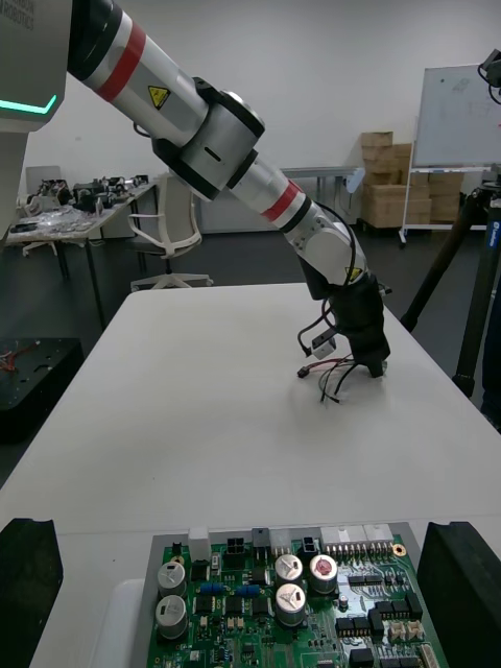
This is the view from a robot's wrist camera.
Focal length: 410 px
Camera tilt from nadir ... 64 deg
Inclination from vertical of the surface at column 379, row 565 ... 86 deg
